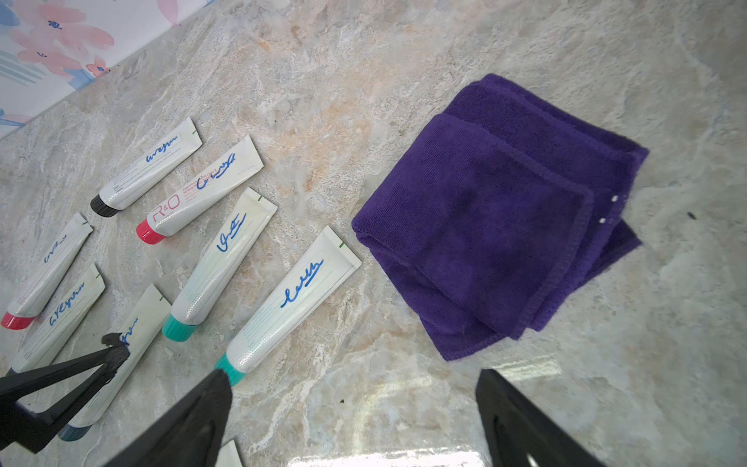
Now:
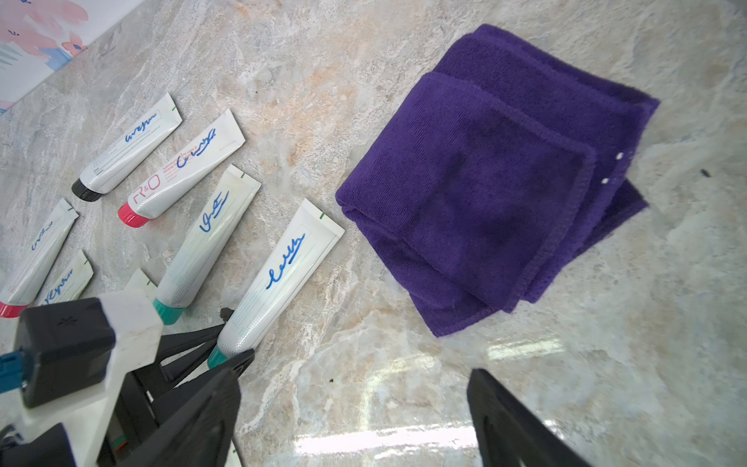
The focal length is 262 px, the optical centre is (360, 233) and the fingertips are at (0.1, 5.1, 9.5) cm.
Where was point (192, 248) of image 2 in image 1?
[209, 267]
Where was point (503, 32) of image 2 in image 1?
[507, 82]
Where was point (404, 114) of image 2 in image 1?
[417, 151]
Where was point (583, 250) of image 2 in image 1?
[583, 282]
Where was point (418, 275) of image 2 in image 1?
[429, 301]
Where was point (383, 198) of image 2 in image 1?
[398, 227]
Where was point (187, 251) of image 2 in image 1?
[204, 270]
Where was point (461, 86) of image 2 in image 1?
[470, 129]
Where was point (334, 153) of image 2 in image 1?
[349, 181]
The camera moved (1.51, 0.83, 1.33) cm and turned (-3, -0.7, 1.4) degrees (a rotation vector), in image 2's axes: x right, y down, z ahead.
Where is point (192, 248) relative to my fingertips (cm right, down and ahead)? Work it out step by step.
In image 1: (209, 267)
Lens distortion: small
With the camera's turn undone = (209, 267) rotated by (3, 0.7, -1.4) degrees = (215, 257)
Shift in x = 215 - 192 = 23 px
Pixels from centre = 215 - 360 = -145 px
Depth = (focal length * move right - pixels from centre * move ahead) / shift = (262 * 1.51 - (-145) * 1.33) / 23 = (395.62 - (-192.85)) / 23 = 588.47 / 23 = 25.6 cm
Right of the camera = (x - centre x) * depth / focal length = (192 - 360) * 25.6 / 262 = -16.4 cm
Down from the camera = (y - centre y) * depth / focal length = (248 - 233) * 25.6 / 262 = 1.5 cm
From the fingertips = (right, down, depth) - fingertips = (-16.4, 1.5, 25.6) - (0.1, 5.1, 9.5) = (-16.5, -3.6, 16.1) cm
Between the fingers? no
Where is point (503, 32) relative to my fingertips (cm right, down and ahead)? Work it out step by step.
In image 1: (507, 82)
Lens distortion: small, but non-square pixels can throw off triangulation
Depth by eye ~ 19.0 cm
Right of the camera ~ 10.4 cm
Down from the camera ~ -13.7 cm
From the fingertips = (right, down, depth) - fingertips = (10.4, -13.7, 19.0) - (0.1, 5.1, 9.5) = (10.3, -18.8, 9.5) cm
Between the fingers? no
